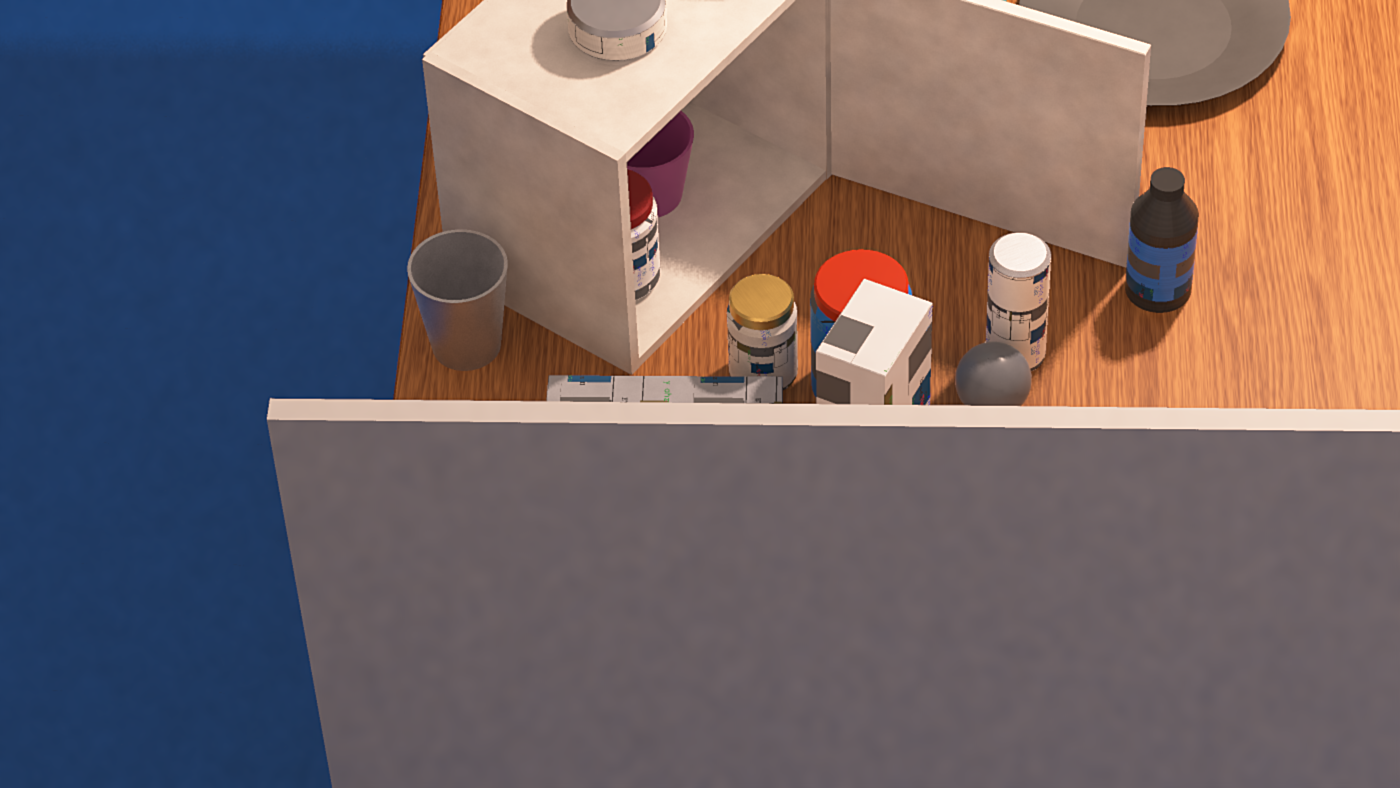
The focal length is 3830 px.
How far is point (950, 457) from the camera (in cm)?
276.4
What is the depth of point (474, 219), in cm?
339.2
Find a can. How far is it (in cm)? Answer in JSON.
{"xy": [1019, 295], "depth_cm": 329.6}
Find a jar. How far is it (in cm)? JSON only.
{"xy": [762, 329], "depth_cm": 330.3}
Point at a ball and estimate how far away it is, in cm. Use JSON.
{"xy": [993, 376], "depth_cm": 329.9}
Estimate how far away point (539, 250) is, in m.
3.357
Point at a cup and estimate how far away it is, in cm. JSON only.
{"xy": [460, 296], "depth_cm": 342.0}
